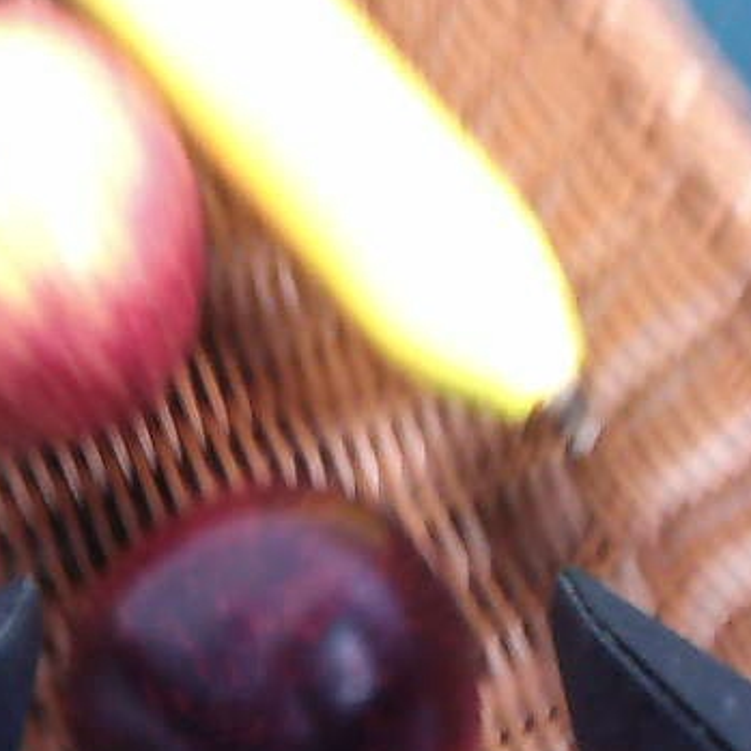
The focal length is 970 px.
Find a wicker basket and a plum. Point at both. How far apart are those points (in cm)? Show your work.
Wicker basket: pixel (713, 493), depth ≈ 16.8 cm
Plum: pixel (280, 687), depth ≈ 12.6 cm
Offset in the image plane ≈ 7.6 cm
Depth offset = 16.8 - 12.6 = 4.2 cm
Total distance = √(offset in the image plane² + depth offset²) = √(7.6² + 4.2²) = 8.7 cm
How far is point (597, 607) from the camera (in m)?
0.109
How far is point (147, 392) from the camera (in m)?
0.165
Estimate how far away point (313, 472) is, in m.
0.195
